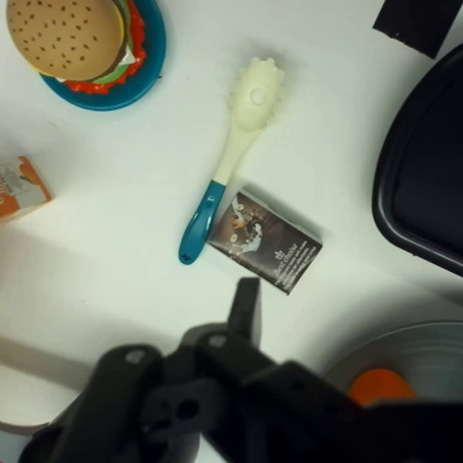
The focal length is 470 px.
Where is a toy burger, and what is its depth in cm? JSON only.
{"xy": [69, 38], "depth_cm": 27.2}
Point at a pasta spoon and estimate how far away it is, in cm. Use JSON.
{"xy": [235, 145], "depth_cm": 34.4}
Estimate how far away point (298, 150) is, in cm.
35.0
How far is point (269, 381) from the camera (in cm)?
9.3
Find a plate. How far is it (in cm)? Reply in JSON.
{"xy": [460, 354], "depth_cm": 38.1}
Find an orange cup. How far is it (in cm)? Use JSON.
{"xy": [381, 385], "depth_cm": 35.8}
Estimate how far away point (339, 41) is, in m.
0.33
